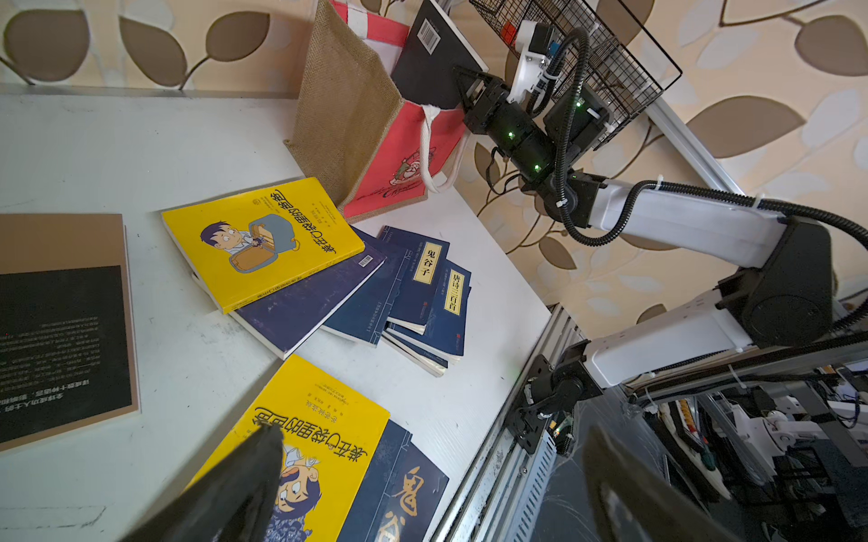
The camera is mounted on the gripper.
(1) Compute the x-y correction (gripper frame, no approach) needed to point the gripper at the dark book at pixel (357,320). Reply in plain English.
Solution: The in-plane displacement from the gripper axis to the dark book at pixel (357,320) amounts to 0.106 m left and 0.165 m down.
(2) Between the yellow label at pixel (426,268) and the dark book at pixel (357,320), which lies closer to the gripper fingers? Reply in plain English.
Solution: Between the dark book at pixel (357,320) and the yellow label at pixel (426,268), the end-of-arm tool is nearest to the dark book.
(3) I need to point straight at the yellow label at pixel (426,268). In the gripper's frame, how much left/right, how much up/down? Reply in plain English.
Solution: The in-plane displacement from the gripper axis to the yellow label at pixel (426,268) amounts to 0.011 m left and 0.147 m down.
